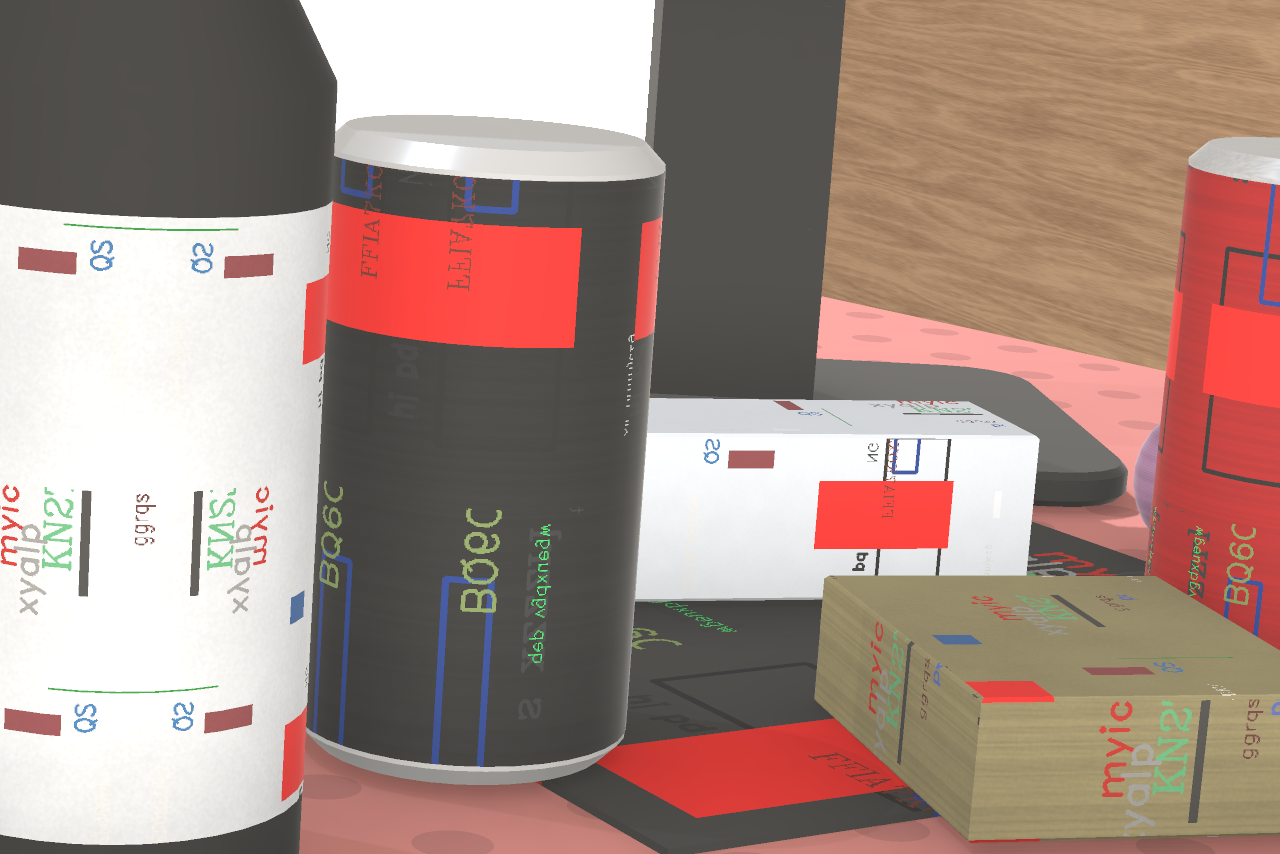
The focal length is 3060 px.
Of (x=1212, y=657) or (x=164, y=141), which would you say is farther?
(x=1212, y=657)

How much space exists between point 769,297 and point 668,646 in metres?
0.263

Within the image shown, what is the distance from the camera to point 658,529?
0.727 meters

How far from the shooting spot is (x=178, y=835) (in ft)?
1.652

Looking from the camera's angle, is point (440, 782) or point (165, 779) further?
point (440, 782)

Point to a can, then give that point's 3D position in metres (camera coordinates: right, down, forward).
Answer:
(482, 445), at (-0.029, 0.003, 0.568)

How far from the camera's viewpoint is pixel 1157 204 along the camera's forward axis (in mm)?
4872

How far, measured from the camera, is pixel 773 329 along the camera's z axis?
94.0 cm

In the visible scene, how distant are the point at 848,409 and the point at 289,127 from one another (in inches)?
11.84

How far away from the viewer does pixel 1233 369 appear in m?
0.655

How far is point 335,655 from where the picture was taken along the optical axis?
586 millimetres

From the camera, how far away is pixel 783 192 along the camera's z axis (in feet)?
3.056

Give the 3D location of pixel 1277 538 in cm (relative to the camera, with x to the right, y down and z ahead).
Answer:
(13.6, 2.4, 65.4)

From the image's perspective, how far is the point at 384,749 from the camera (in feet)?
1.911

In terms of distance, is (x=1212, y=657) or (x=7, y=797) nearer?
(x=7, y=797)

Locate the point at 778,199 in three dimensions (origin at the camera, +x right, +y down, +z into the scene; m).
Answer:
(0.042, -0.069, 0.932)

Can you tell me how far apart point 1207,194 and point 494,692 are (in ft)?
0.648

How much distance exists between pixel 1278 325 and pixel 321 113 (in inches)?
9.45
